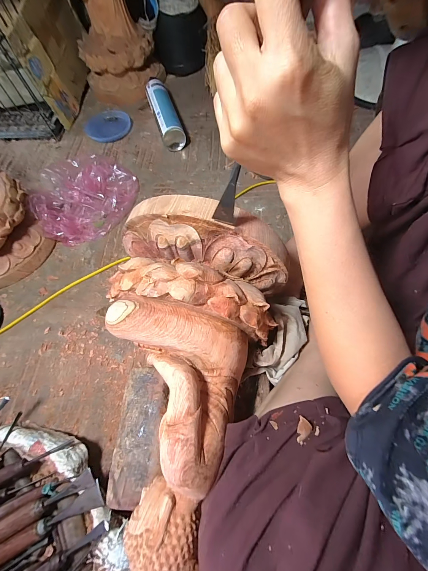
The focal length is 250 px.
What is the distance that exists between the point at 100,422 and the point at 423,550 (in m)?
0.43

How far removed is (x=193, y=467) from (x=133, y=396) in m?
0.16

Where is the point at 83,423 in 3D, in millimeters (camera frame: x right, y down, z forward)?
(-229, 241, 431)

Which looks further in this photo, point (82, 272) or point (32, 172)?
point (32, 172)

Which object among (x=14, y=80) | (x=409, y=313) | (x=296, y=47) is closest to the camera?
(x=296, y=47)

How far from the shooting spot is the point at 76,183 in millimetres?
598

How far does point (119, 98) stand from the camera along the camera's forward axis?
2.648ft

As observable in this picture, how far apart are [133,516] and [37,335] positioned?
387 millimetres

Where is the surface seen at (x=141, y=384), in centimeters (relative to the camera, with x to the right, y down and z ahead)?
(-10.6, 14.6, 36.2)

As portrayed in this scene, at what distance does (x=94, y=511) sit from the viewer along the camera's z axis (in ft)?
1.08

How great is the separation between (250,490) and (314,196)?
0.26 meters

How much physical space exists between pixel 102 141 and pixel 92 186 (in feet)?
0.71

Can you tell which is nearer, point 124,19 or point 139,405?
point 139,405

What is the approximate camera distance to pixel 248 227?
0.937 feet

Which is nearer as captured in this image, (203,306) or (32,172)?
(203,306)

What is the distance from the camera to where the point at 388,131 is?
262 mm

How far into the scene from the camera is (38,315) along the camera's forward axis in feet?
1.70

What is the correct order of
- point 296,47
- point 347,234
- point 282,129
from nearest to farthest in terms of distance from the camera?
point 296,47 → point 282,129 → point 347,234

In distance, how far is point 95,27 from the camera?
74.6cm

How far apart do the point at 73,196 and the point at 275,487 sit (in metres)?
0.69

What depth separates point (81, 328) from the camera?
1.637 ft

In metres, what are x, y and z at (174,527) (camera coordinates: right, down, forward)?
(-0.040, 0.241, 0.246)

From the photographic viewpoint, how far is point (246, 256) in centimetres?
29.6
